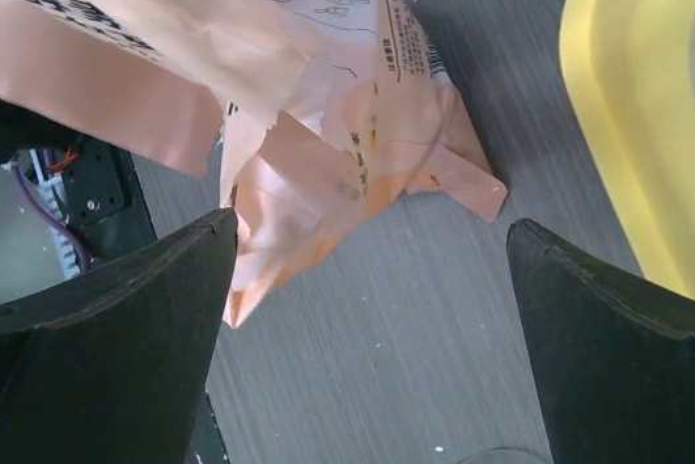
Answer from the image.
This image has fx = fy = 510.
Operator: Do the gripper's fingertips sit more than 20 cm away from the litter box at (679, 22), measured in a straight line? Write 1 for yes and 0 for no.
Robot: 0
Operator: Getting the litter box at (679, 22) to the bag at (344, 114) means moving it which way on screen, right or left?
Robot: left
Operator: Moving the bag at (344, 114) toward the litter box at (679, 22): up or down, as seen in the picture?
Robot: up
